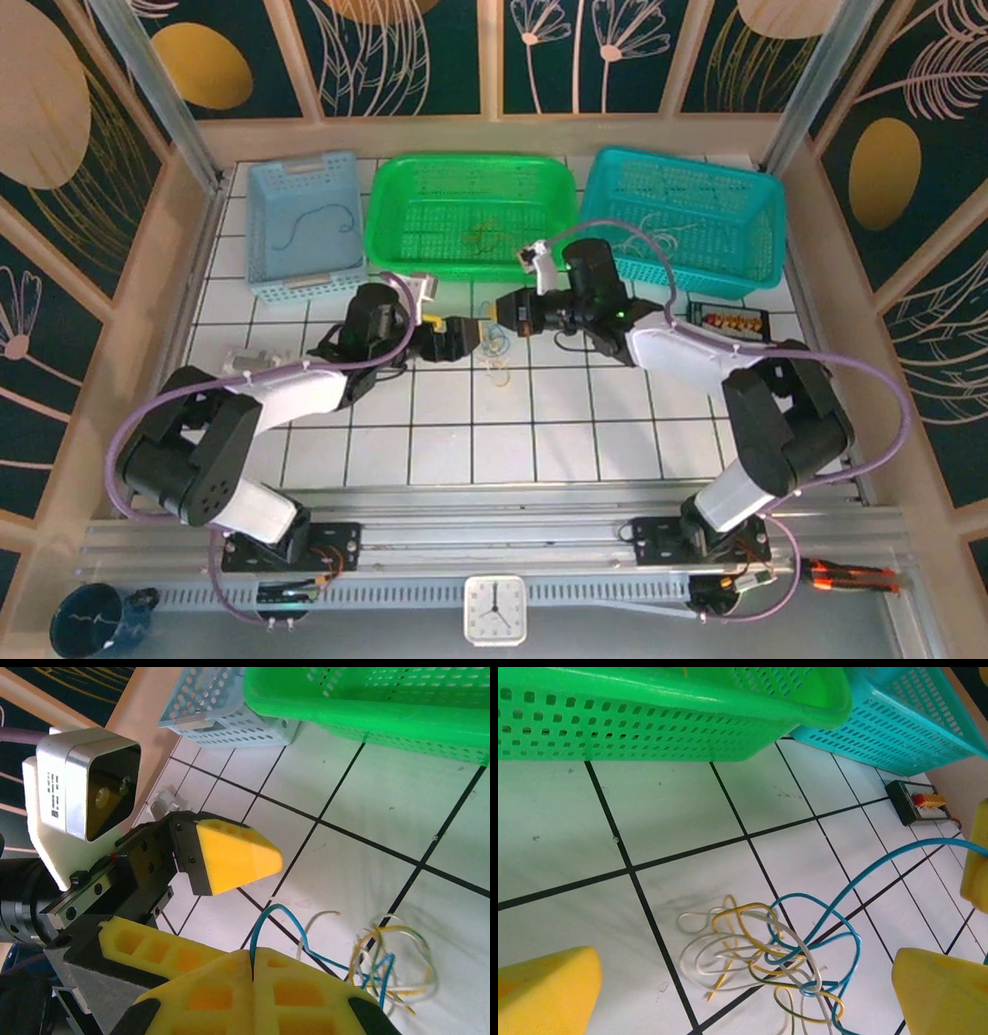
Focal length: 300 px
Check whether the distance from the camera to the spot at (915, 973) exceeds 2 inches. Yep.
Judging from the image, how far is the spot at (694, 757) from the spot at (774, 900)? Approx. 4.9 inches.
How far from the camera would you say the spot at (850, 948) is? Approx. 10.4 inches.
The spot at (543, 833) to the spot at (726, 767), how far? Approx. 6.1 inches.
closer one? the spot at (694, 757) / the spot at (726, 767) The spot at (694, 757).
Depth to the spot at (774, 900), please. Approx. 9.3 inches.
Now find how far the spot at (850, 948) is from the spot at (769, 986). Approx. 3.8 inches.
